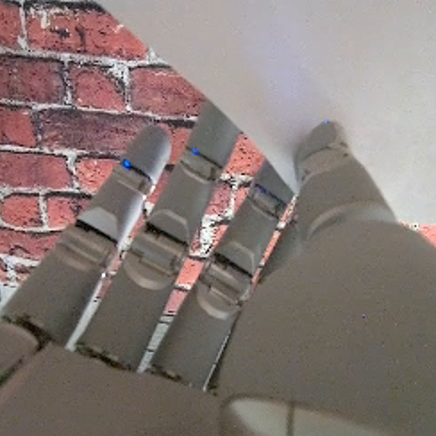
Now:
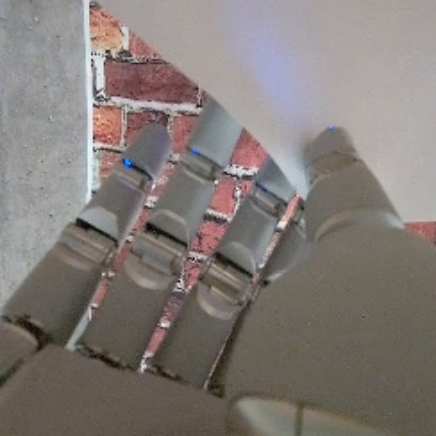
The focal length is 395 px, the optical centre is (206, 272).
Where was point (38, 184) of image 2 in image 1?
out of view
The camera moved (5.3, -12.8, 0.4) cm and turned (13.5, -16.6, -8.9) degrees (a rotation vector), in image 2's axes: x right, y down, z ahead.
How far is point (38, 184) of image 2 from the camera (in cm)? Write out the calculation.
In image 1: out of view, so can't triangulate
Estimated depth ≈ 62.9 cm
